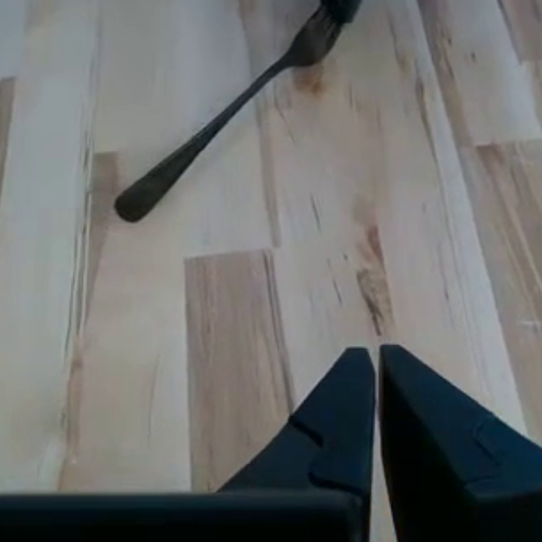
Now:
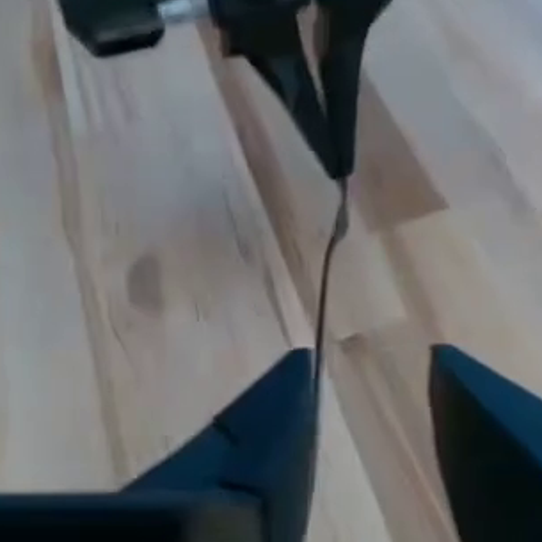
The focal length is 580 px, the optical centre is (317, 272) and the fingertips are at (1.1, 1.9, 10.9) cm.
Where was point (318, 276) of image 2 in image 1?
[465, 87]
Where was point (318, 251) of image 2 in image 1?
[468, 66]
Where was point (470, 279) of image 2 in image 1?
out of view
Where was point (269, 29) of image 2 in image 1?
out of view
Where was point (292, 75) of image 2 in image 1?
out of view
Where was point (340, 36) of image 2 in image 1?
out of view
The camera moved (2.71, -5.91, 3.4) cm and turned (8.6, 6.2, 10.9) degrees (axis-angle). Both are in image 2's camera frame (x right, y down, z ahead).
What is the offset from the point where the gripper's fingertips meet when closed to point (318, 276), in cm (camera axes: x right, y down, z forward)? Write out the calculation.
In image 1: (465, 87)
Lens distortion: small
Corrected for the turn = (465, 87) rotated by (-8.6, -6.2, -10.9) degrees = (368, 164)
Parallax in y = 164 - 276 = -112 px
Pixels from centre = 164 - 272 = -108 px
Depth = (focal length * move down - pixels from centre * move ahead) / parallax = (580 * (-5.91) - (-108) * 3.4) / (-112) = (-3427.8 - (-367.2)) / (-112) = -3060.6 / (-112) = 27.3 cm
Right of the camera = (x - centre x) * depth / focal length = (318 - 317) * 27.3 / 580 = 0.0 cm
Down from the camera = (y - centre y) * depth / focal length = (276 - 272) * 27.3 / 580 = 0.2 cm
From the fingertips = (right, down, depth) - fingertips = (0.0, 0.2, 27.3) - (1.1, 1.9, 10.9) = (-1.1, -1.7, 16.4) cm
Between the fingers? no
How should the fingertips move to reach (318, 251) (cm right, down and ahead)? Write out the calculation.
In image 1: (468, 66)
Lens distortion: small
Corrected for the turn = (468, 66) rotated by (-8.6, -6.2, -10.9) degrees = (367, 145)
Parallax in y = 145 - 251 = -106 px
Pixels from centre = 145 - 272 = -127 px
Depth = (focal length * move down - pixels from centre * move ahead) / parallax = (580 * (-5.91) - (-127) * 3.4) / (-106) = (-3427.8 - (-431.8)) / (-106) = -2996 / (-106) = 28.3 cm
Right of the camera = (x - centre x) * depth / focal length = (318 - 317) * 28.3 / 580 = 0.0 cm
Down from the camera = (y - centre y) * depth / focal length = (251 - 272) * 28.3 / 580 = -1.0 cm
From the fingertips = (right, down, depth) - fingertips = (0.0, -1.0, 28.3) - (1.1, 1.9, 10.9) = (-1.1, -2.9, 17.4) cm
Between the fingers? no
